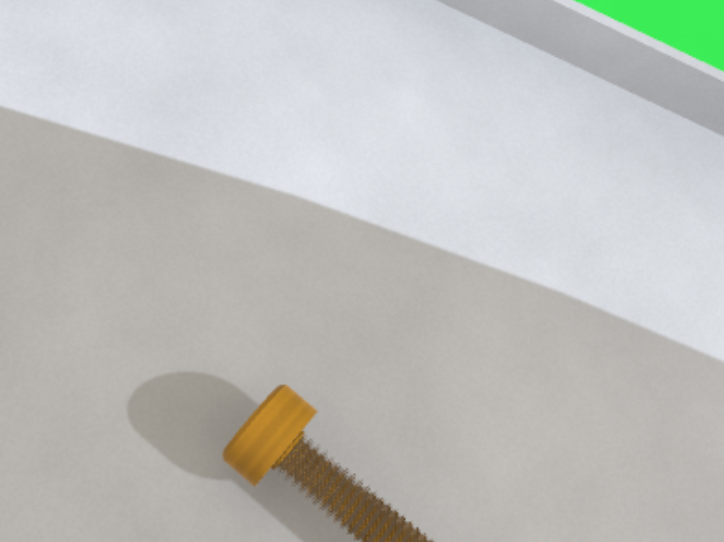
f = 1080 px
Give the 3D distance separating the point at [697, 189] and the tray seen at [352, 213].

Best guess: 3.5 inches.

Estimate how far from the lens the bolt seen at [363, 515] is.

Approximately 8.0 inches.

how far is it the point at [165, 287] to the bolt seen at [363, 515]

Straight line: 2.5 inches.

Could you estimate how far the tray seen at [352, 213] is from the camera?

The tray seen at [352, 213] sits about 9.6 inches away.

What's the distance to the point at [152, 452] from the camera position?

8.3 inches.

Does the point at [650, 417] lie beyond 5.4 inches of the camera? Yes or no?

yes

